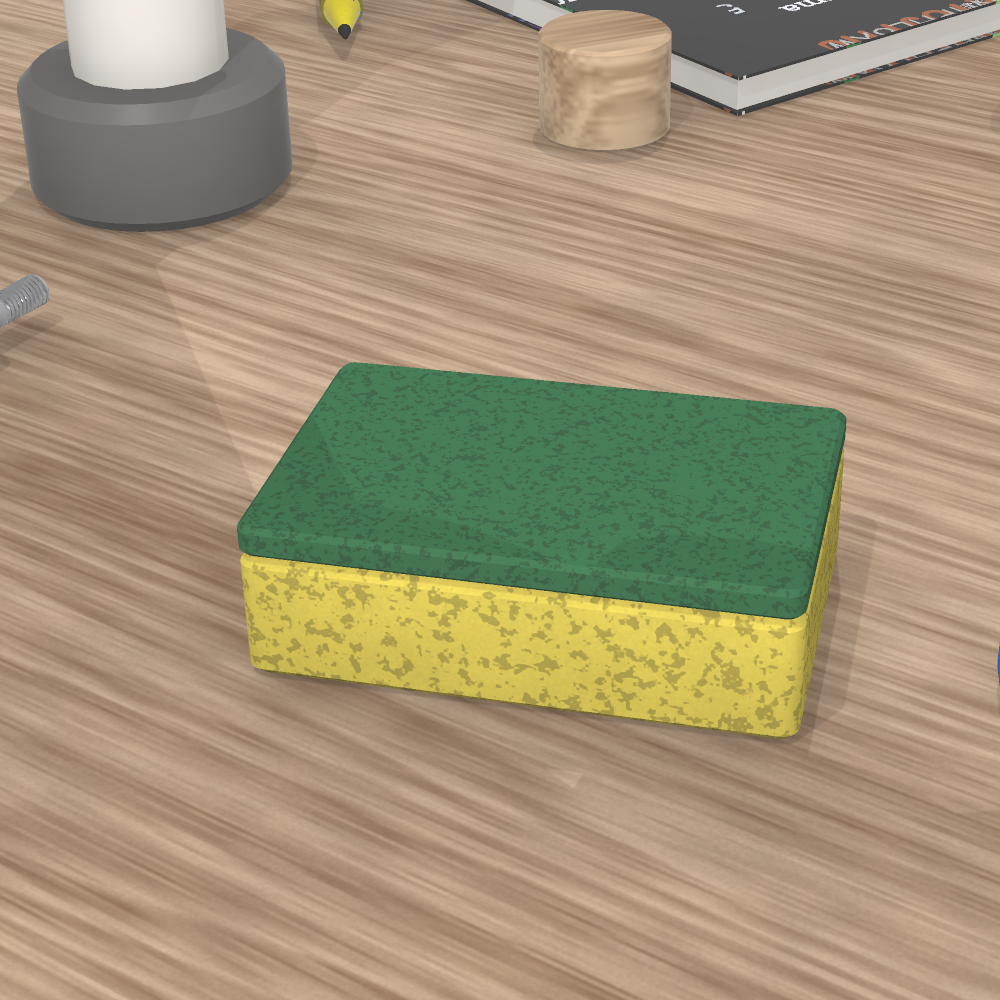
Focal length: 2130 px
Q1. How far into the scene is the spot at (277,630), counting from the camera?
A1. 38.0 cm

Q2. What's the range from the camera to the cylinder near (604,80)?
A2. 58.5 cm

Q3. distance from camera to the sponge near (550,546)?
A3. 36.4 cm

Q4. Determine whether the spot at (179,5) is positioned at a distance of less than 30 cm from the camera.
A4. no

